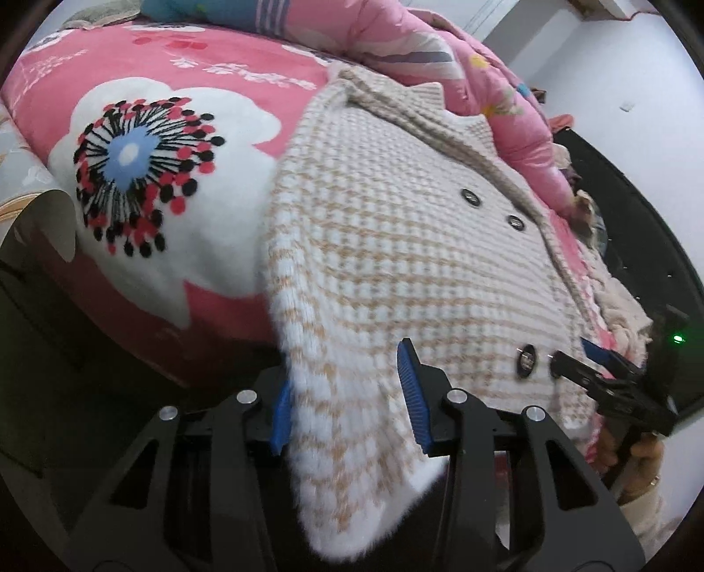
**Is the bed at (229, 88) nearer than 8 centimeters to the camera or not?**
No

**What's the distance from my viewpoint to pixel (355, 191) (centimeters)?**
17.1 centimeters

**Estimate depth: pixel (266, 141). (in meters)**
0.165 meters

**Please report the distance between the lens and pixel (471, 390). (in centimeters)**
15.9 centimeters

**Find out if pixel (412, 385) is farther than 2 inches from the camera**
Yes

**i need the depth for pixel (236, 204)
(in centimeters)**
13.8 centimeters

